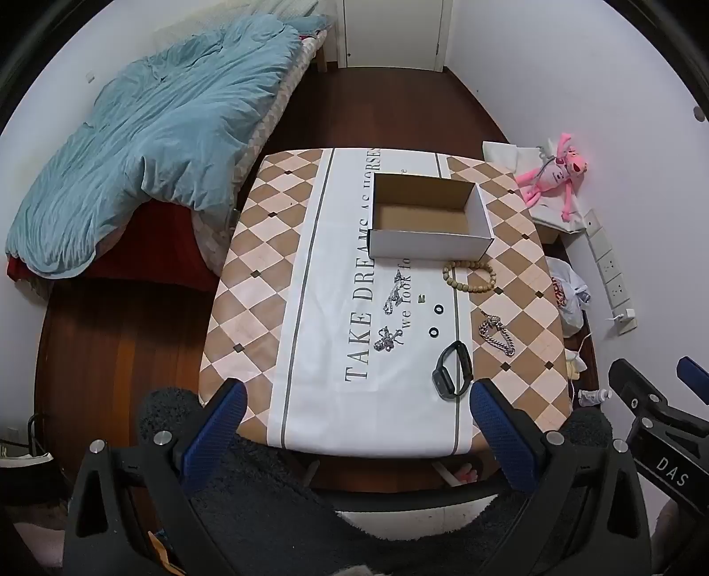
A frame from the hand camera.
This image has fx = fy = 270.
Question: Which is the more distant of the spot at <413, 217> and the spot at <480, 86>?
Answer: That's the spot at <480, 86>.

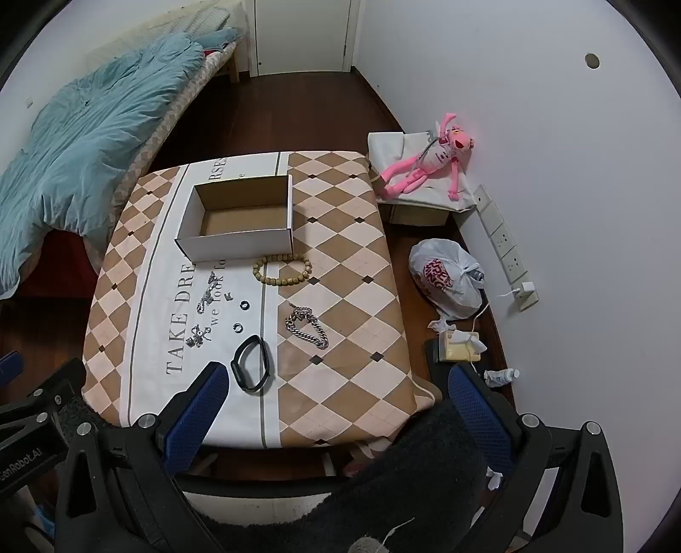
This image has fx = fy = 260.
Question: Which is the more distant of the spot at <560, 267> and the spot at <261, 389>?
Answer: That's the spot at <560, 267>.

